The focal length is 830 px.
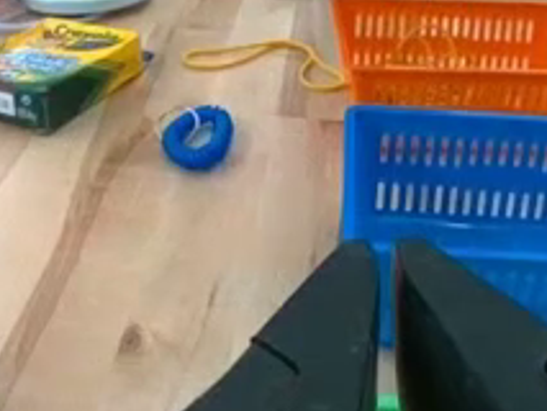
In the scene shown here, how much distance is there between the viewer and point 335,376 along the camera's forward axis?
2.73 inches

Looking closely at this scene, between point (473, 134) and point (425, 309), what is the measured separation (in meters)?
0.310

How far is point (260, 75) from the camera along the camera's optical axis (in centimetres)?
54.5

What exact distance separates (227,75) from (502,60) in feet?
0.605

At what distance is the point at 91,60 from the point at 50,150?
70mm

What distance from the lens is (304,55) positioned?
57.5cm

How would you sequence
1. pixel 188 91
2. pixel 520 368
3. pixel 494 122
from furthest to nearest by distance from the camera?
pixel 188 91 > pixel 494 122 > pixel 520 368

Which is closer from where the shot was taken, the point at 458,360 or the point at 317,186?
the point at 458,360

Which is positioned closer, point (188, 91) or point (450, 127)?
point (450, 127)

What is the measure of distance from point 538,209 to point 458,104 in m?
0.094

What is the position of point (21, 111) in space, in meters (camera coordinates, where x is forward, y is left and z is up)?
(0.467, 0.140, 0.053)

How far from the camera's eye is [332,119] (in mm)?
496

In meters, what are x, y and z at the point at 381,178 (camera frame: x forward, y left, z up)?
(0.396, -0.052, 0.013)

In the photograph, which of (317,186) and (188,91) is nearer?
(317,186)

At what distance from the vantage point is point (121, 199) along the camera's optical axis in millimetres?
420

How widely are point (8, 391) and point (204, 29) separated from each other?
0.354 metres

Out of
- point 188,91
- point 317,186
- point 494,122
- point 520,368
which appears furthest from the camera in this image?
point 188,91

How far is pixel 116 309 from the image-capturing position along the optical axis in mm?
353

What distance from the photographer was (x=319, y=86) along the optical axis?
0.533 m

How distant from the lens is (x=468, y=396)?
0.074 metres

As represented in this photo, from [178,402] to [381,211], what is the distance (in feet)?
0.470

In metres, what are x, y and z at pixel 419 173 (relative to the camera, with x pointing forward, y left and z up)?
(0.394, -0.070, 0.016)

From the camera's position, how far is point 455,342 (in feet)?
0.256
